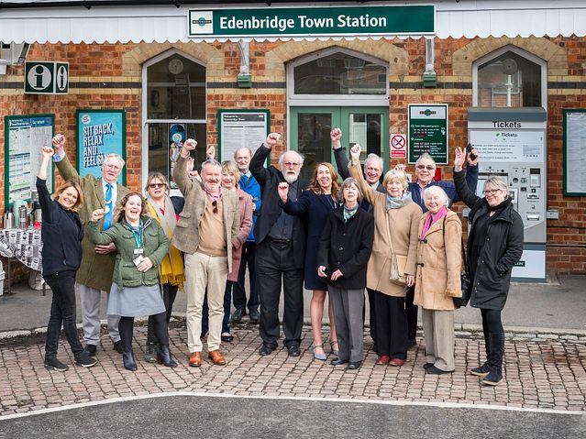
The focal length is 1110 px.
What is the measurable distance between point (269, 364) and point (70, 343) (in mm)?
1817

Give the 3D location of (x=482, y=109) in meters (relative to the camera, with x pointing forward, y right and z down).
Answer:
(13.97, 2.40, -1.39)

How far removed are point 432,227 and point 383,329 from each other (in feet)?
3.65

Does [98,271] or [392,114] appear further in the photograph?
[392,114]

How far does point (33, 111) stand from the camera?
46.7 ft

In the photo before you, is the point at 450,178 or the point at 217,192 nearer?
the point at 217,192

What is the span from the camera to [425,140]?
1461cm

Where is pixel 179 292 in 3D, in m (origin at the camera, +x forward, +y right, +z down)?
(13.56, -1.39, 0.90)

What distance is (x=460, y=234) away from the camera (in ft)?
31.6

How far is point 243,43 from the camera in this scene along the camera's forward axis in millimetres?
14717

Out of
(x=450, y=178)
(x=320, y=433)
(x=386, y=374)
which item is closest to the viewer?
(x=320, y=433)

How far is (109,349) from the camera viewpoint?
10.7 m

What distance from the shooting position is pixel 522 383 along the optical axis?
9.44 meters

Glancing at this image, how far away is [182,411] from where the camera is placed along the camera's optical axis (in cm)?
846

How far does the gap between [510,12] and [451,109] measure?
10.5ft

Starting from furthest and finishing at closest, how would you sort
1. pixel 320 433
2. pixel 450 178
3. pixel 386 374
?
pixel 450 178, pixel 386 374, pixel 320 433

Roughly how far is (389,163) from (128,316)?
6.09 meters

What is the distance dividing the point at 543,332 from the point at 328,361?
2512 mm

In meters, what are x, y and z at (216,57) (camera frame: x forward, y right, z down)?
(15.02, -1.03, -2.21)

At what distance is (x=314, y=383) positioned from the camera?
30.9 feet

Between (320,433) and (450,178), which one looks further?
(450,178)

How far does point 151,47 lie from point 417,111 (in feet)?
12.2

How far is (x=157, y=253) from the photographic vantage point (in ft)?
32.0
